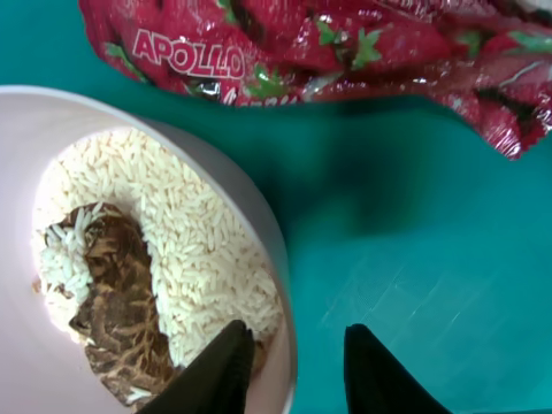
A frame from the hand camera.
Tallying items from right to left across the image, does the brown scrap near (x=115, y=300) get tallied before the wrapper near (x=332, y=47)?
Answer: No
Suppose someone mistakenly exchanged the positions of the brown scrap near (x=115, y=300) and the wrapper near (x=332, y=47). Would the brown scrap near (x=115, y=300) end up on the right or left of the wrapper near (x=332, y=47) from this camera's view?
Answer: Right
